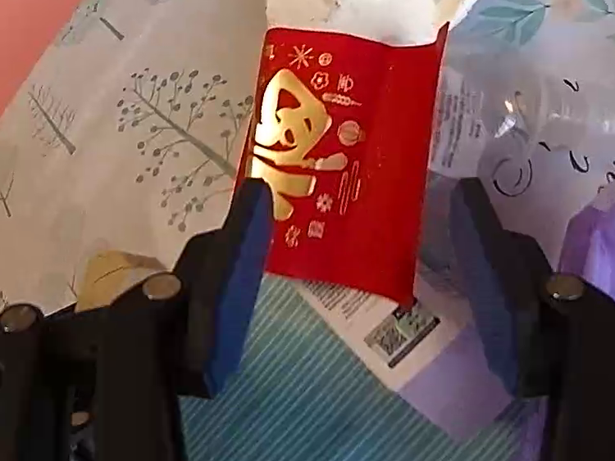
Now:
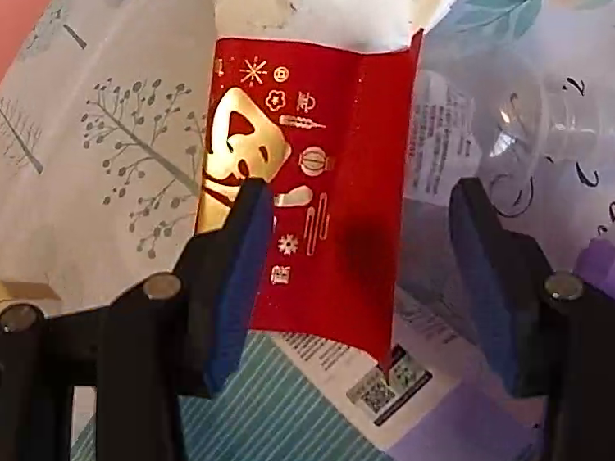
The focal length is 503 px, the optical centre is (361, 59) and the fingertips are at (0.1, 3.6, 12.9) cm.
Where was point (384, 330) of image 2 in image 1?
[405, 279]
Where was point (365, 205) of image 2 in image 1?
[391, 172]
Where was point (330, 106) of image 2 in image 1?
[365, 88]
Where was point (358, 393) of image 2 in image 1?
[375, 338]
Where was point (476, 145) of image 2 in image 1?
[485, 129]
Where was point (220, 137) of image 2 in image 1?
[270, 109]
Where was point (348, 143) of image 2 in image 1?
[378, 121]
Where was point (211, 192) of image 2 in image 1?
[258, 156]
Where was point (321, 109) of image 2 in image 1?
[358, 90]
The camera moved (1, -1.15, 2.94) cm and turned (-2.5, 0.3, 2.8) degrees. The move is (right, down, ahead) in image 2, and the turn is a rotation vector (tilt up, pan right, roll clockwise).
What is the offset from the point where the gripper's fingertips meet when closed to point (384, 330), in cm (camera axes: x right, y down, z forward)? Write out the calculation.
Match in image 1: (405, 279)
Lens distortion: too large to triangulate
Depth: about 12.1 cm
Right of the camera: about 0.6 cm
Down from the camera: about 7.3 cm
Offset = (right, down, depth) - fingertips = (0.6, 7.3, 12.1) - (0.1, 3.6, 12.9) = (0.5, 3.7, -0.8) cm
If I closed now, would that point be between the fingertips? no
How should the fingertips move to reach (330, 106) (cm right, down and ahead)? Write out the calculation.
Match in image 1: (365, 88)
Lens distortion: small
Without the rotation = (365, 88) rotated by (2.5, -0.3, -2.8) degrees = (363, 66)
Disparity in y = 66 - 106 = -40 px
Pixels from centre = 66 - 59 = 7 px
Depth = (focal length * move down - pixels from centre * move ahead) / disparity = (503 * (-1.15) - 7 * 2.94) / (-40) = (-578.45 - 20.58) / (-40) = -599.03 / (-40) = 15.0 cm
Right of the camera = (x - centre x) * depth / focal length = (330 - 361) * 15.0 / 503 = -0.9 cm
Down from the camera = (y - centre y) * depth / focal length = (106 - 59) * 15.0 / 503 = 1.4 cm
Offset = (right, down, depth) - fingertips = (-0.9, 1.4, 15.0) - (0.1, 3.6, 12.9) = (-1.0, -2.2, 2.1) cm
If I closed now, would that point be between the fingertips? no
